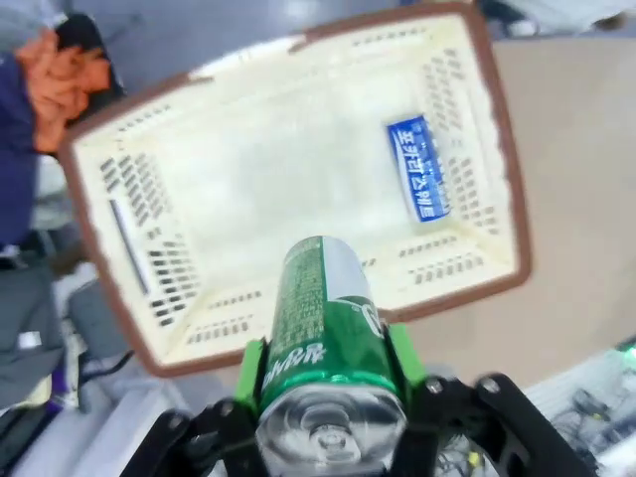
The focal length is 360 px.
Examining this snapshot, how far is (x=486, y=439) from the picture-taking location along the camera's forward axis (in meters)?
0.093

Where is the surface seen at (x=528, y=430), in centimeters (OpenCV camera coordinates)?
(5.9, 5.3, 8.0)

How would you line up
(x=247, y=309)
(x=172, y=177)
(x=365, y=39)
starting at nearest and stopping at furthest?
(x=365, y=39) < (x=247, y=309) < (x=172, y=177)

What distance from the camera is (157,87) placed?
258 millimetres

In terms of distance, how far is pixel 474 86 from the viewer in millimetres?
271

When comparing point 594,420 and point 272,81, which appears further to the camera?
point 594,420

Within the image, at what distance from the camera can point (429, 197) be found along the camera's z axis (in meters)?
0.424

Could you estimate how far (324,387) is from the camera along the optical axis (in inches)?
3.79

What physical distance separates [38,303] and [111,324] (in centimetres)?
31.8

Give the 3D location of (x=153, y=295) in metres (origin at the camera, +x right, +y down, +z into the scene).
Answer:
(-0.180, 0.056, 0.362)

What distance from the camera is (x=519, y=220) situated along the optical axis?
28.1 centimetres

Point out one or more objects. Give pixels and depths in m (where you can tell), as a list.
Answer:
- green can (324,318)
- blue can (421,171): 0.417 m
- basket (128,225): 0.349 m

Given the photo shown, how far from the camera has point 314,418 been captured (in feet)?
0.318

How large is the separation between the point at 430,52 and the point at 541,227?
1.076 feet

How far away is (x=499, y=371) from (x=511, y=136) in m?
0.469

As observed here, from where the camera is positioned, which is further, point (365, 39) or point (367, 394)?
point (365, 39)

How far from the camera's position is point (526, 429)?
0.081 metres

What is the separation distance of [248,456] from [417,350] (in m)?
0.503
